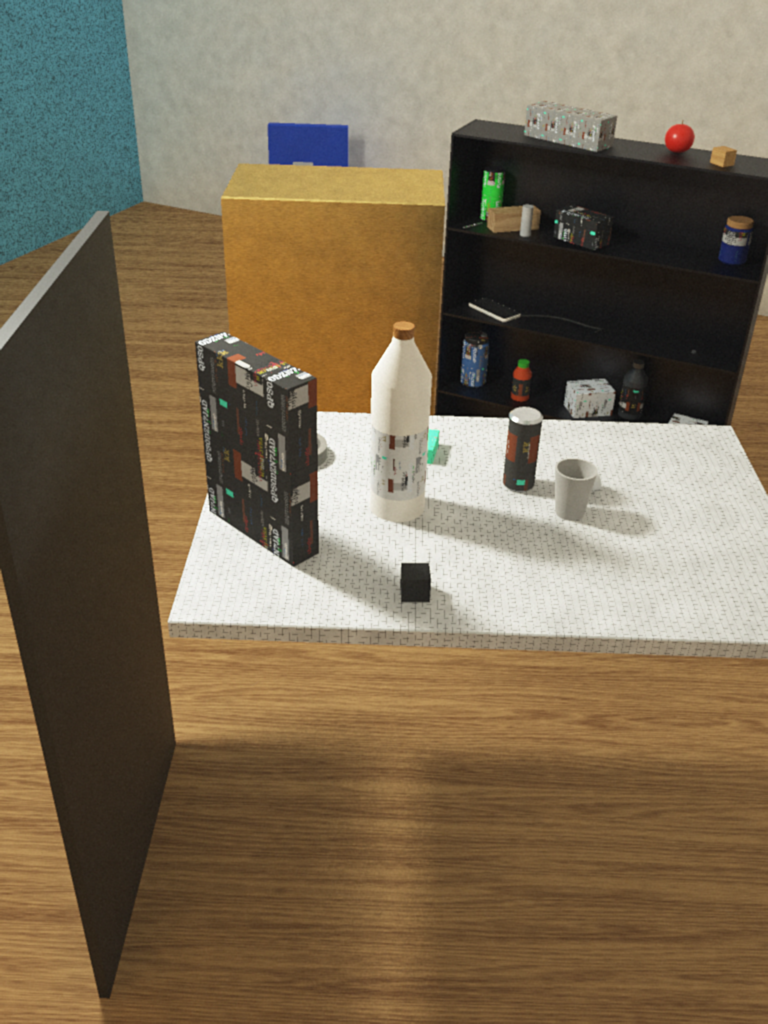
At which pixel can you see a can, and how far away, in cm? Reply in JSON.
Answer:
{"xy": [522, 449], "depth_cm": 163.9}

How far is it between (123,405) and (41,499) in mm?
449

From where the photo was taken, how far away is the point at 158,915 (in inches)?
80.33

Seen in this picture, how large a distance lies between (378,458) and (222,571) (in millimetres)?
289

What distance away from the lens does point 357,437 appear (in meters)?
1.826

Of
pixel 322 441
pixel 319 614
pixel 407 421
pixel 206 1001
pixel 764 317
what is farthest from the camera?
pixel 764 317

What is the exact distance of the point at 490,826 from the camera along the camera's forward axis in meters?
2.241

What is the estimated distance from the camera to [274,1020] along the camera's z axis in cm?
186.8

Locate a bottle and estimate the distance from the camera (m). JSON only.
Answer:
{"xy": [399, 429], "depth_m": 1.516}

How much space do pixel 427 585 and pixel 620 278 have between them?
61.48 inches

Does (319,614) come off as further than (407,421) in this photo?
No

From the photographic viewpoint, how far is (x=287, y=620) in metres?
1.405

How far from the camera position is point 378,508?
5.277 feet

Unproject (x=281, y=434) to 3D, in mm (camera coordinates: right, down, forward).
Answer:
(-139, -105, 1392)

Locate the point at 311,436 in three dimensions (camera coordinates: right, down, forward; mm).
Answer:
(-100, -104, 1413)

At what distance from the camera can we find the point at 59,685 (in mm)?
1539

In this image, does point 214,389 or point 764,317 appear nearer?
point 214,389

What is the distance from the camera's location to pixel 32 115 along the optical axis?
486.2cm

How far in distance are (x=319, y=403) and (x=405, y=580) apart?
1.968 metres
